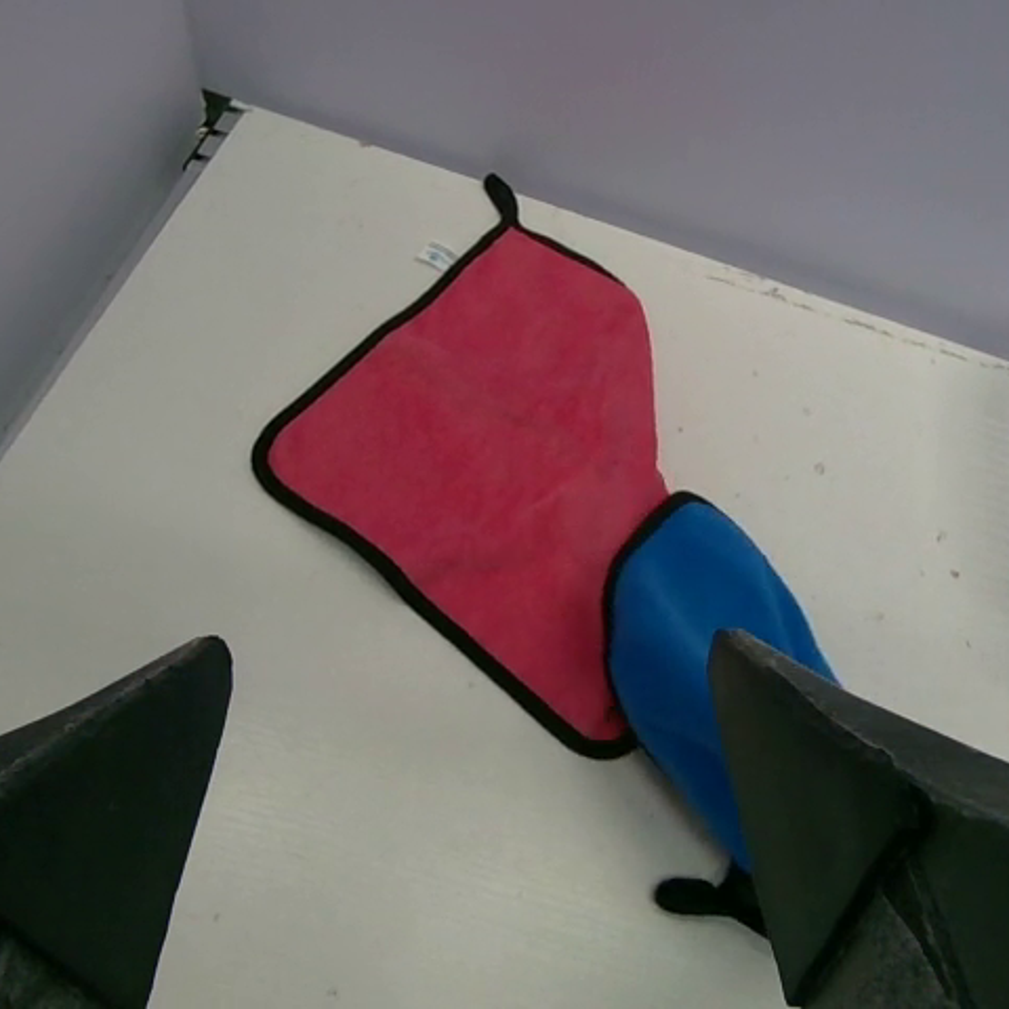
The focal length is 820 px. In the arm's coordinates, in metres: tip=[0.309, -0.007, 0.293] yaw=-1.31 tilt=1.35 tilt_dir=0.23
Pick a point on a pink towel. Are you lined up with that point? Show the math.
Pink towel: at (471, 450)
Spot straight below the gripper: (395, 843)
Error right in the image ≈ 0.030 m
Error up in the image ≈ 0.222 m
Image right, in the arm's axes = (cos(yaw), sin(yaw)) = (cos(-1.31), sin(-1.31)) = (0.258, -0.966)
Image up, in the arm's axes = (-sin(yaw), cos(yaw)) = (0.966, 0.258)
Move = error right × image right + error up × image up = 0.030 × (0.258, -0.966) + 0.222 × (0.966, 0.258) = (0.222, 0.028) m
New position = tip + move = (0.309, -0.007) + (0.222, 0.028) = (0.531, 0.021) m
Distance to move = √(0.222² + 0.028²) = 0.224 m
Lined up (within 0.02 m)? 0.224 ≥ 0.02, so no
